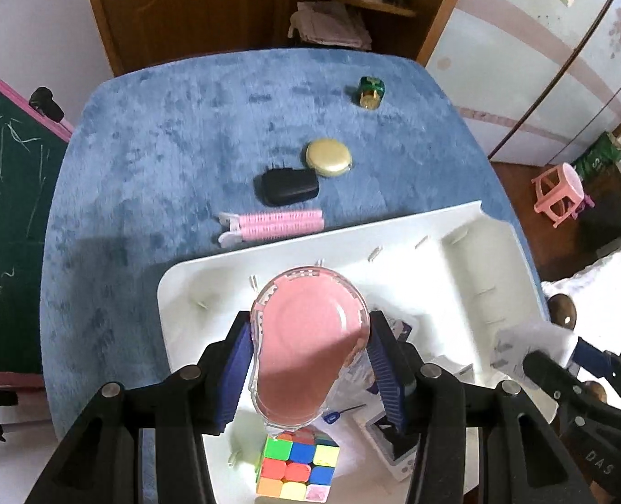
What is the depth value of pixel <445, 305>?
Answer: roughly 275 mm
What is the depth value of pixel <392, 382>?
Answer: roughly 76 mm
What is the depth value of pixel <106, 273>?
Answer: roughly 238 mm
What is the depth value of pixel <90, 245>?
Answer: roughly 244 mm
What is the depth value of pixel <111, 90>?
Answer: roughly 330 mm
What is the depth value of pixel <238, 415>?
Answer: roughly 212 mm
